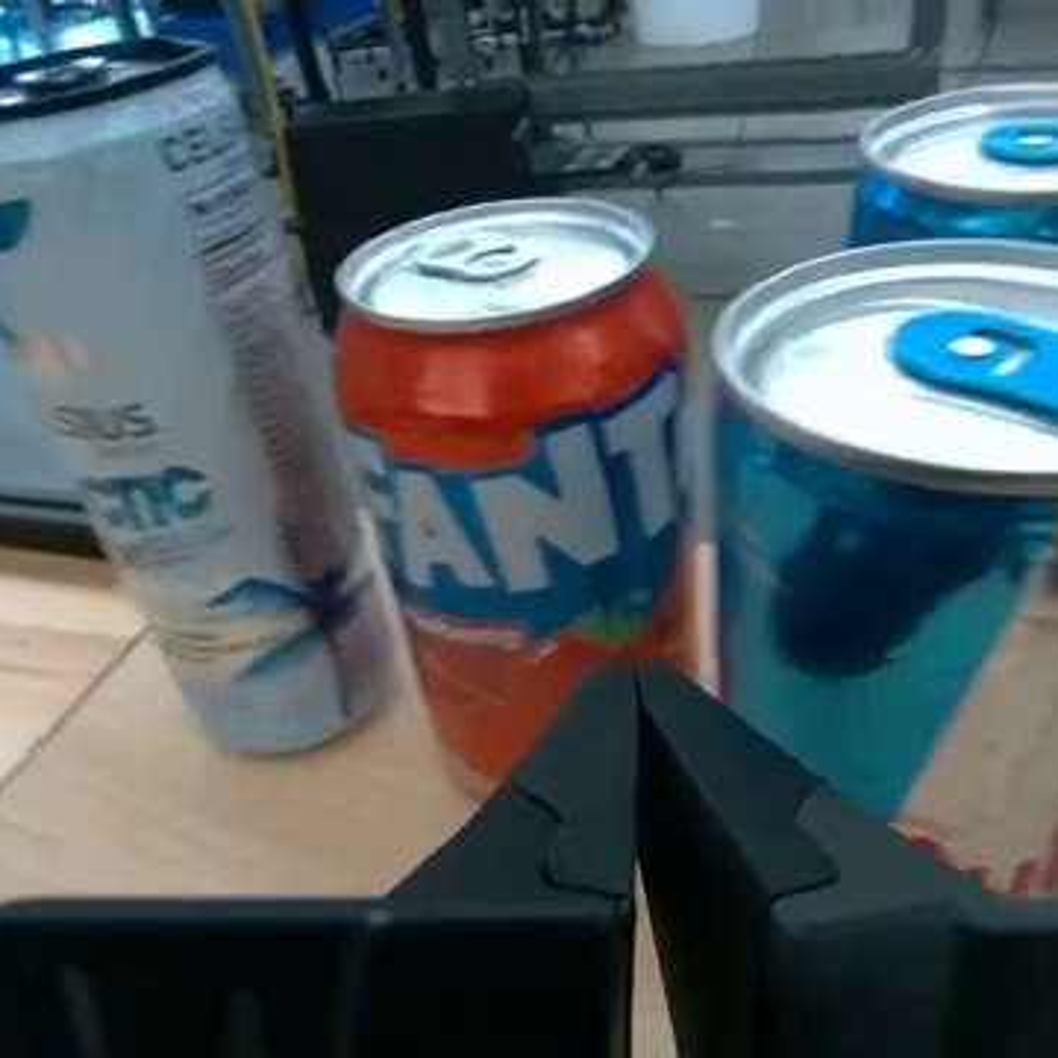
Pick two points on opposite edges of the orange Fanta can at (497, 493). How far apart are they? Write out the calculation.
Real size: about 5.6 cm
Opposite edges: (383, 528), (681, 438)
Size in pixels = sqrt((681 - 383)^2 + (528 - 438)^2) = 311 px
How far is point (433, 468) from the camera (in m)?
0.159
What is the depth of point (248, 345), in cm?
18.7
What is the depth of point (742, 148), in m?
2.844
